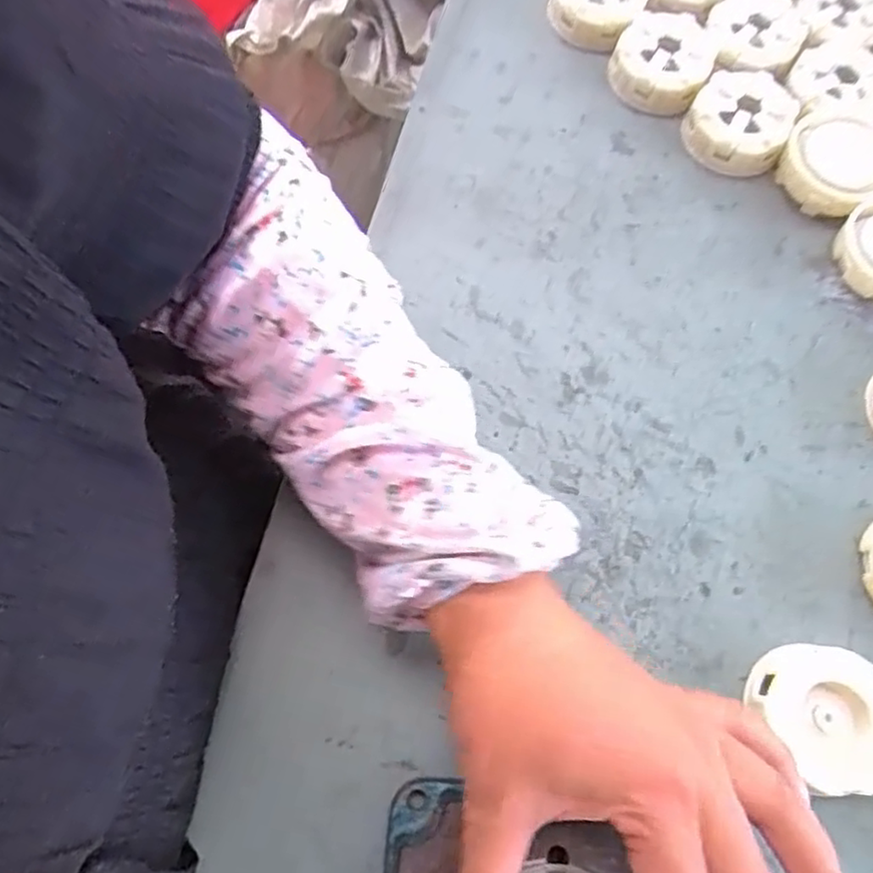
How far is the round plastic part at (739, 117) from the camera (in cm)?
41.8
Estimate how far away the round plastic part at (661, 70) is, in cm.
43.3
